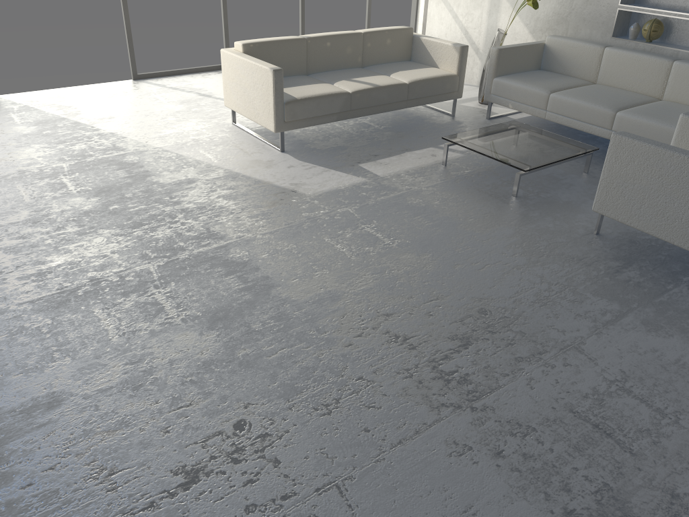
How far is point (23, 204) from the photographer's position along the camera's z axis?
136 inches

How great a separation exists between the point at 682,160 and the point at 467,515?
1999 millimetres

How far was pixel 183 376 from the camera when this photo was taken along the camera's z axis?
222 centimetres

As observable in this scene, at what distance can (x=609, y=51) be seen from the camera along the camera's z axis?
4.74m

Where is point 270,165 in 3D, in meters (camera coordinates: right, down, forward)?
(-0.51, -0.63, 4.08)

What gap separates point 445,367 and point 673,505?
86 cm

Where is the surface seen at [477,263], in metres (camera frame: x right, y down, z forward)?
(0.67, 0.03, 3.02)

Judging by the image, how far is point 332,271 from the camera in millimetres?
2909

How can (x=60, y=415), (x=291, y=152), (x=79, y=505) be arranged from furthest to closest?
(x=291, y=152)
(x=60, y=415)
(x=79, y=505)

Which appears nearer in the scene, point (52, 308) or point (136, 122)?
point (52, 308)

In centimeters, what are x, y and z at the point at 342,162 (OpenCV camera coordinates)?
(-2, -67, 418)

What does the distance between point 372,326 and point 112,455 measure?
1119mm

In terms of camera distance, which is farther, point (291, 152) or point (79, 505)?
point (291, 152)

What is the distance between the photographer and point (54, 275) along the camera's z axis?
2800 mm

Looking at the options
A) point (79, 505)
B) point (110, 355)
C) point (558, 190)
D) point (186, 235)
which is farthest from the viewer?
point (558, 190)

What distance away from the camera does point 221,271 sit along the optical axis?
288 cm

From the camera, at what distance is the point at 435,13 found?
641 cm

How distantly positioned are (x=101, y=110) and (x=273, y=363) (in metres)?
3.69

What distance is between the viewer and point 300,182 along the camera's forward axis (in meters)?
3.85

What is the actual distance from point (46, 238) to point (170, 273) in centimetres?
79

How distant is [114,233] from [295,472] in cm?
188

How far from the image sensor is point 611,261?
308 cm

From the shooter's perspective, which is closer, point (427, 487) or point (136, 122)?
point (427, 487)
